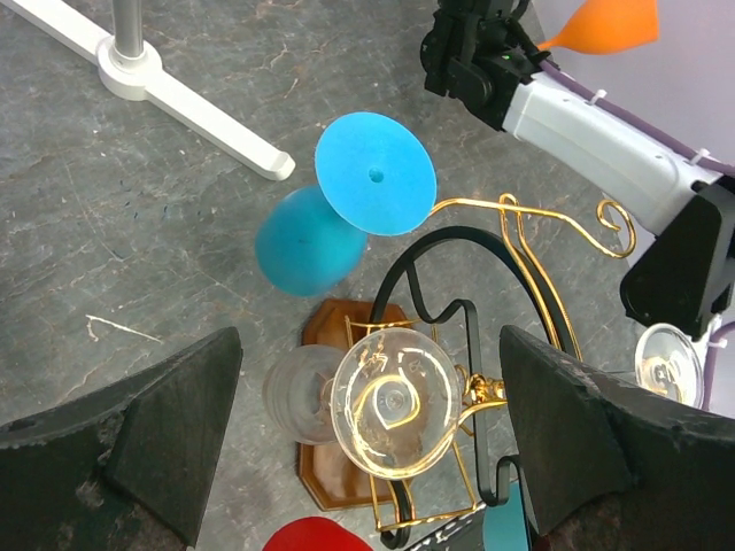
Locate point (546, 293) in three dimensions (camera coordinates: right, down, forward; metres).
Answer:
(0.104, 0.011, 0.271)

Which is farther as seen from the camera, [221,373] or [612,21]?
[612,21]

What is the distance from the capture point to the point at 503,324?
0.60m

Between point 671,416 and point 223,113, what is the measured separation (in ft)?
1.60

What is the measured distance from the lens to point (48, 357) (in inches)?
14.98

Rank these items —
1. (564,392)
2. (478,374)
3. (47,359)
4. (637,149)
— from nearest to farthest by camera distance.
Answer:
(564,392) < (478,374) < (637,149) < (47,359)

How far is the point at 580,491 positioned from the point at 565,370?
2.5cm

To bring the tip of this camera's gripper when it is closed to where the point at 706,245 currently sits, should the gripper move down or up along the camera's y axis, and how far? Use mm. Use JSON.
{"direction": "up", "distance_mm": 41}

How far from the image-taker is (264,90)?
20.44 inches

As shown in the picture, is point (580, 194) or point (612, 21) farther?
point (580, 194)

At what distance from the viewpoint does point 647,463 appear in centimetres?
6.8

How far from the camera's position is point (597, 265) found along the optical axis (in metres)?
0.70

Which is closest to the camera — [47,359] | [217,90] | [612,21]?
[47,359]

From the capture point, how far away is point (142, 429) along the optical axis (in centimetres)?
8.5

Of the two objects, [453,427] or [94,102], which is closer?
[453,427]

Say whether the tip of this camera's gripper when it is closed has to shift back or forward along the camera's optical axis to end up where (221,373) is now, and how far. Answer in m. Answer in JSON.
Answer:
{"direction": "back", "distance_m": 0.020}

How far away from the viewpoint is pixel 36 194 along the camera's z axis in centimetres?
40.0

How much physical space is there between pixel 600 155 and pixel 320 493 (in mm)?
409

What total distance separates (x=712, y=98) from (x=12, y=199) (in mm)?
852

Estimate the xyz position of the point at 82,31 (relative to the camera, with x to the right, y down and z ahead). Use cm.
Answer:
(-28.2, -23.4, 42.7)

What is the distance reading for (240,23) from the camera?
523 mm

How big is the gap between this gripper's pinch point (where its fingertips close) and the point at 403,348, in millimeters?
71

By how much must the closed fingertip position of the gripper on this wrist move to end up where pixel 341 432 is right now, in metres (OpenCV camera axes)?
(-0.012, 0.052, 0.052)

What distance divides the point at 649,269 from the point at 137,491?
396 millimetres

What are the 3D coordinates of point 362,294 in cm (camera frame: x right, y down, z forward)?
(-1.4, 2.3, 51.9)

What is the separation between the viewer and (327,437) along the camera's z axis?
29.4 cm
